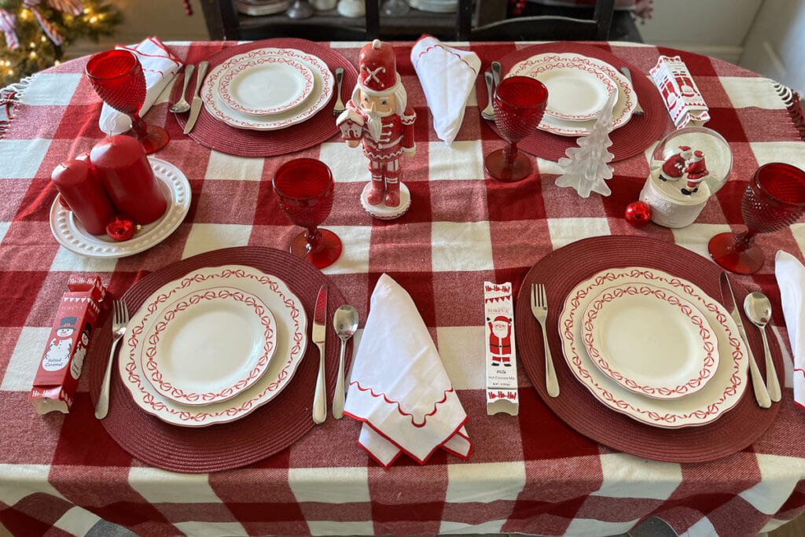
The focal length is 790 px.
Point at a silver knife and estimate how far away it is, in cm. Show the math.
Position in the image: (321, 343)
Opposite edges: (319, 423), (322, 286)
Size in the image = √((322 - 319)² + (423 - 286)²) = 137 px
Actual size ≈ 19.2 cm
Distance = focal length × actual size / size in the image = 790 × 19.2 / 137 = 110.7 cm
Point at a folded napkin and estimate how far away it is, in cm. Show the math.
Position in the image: (403, 384)
Opposite edges: (380, 277), (421, 462)
Size in the image = √((421 - 380)² + (462 - 277)²) = 189 px
Actual size ≈ 25.0 cm
Distance = focal length × actual size / size in the image = 790 × 25.0 / 189 = 104.5 cm
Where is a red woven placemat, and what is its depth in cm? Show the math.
Position in the image: (584, 402)
Opposite edges: (543, 258), (725, 456)
Size in the image = √((725 - 543)² + (456 - 258)²) = 269 px
Actual size ≈ 36.7 cm
Distance = focal length × actual size / size in the image = 790 × 36.7 / 269 = 107.8 cm
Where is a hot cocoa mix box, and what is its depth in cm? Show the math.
Position in the image: (67, 344)
Opposite edges: (44, 412), (91, 275)
Size in the image = √((91 - 44)² + (412 - 275)²) = 145 px
Actual size ≈ 20.1 cm
Distance = focal length × actual size / size in the image = 790 × 20.1 / 145 = 109.5 cm
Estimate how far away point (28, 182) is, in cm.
132.1
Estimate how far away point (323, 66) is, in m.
1.482
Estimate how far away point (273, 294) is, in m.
1.150
